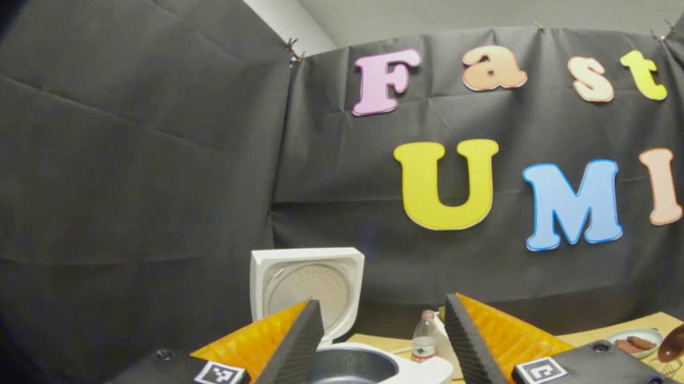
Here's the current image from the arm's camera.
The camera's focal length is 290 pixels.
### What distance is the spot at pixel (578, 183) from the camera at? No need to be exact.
I'd say 68 cm.

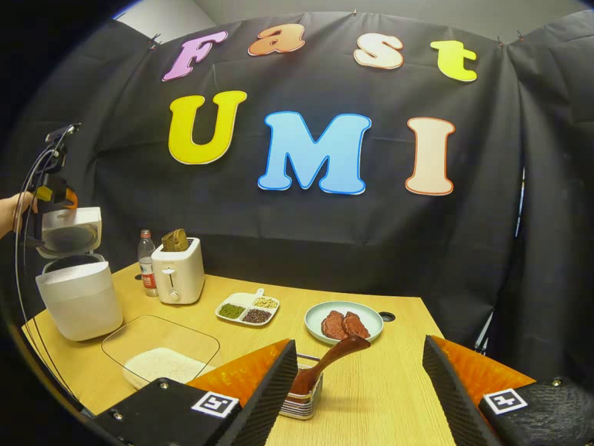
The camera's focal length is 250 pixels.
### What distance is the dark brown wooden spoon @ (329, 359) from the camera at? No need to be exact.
I'd say 28 cm.

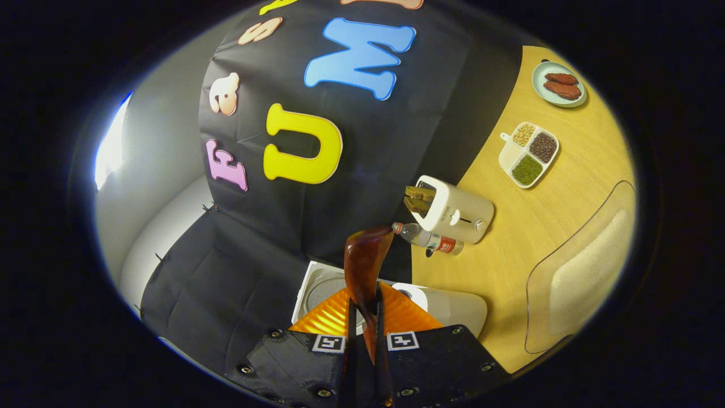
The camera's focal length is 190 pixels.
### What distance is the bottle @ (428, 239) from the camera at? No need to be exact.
I'd say 47 cm.

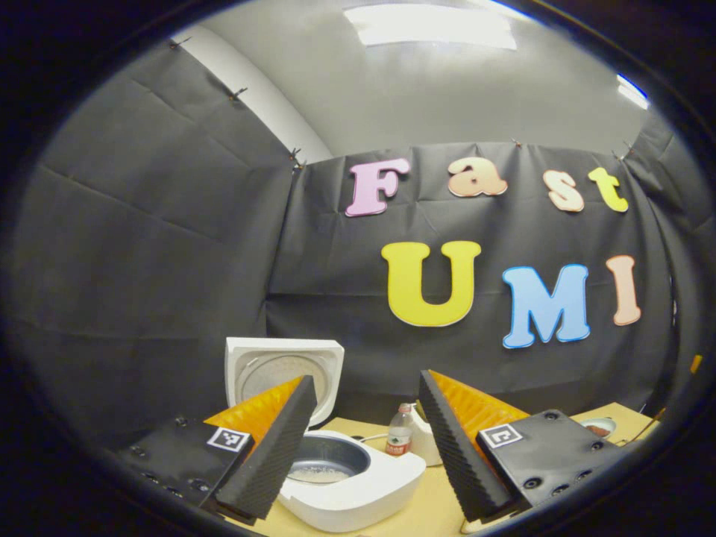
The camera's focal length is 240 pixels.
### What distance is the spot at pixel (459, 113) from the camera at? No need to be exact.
I'd say 181 cm.

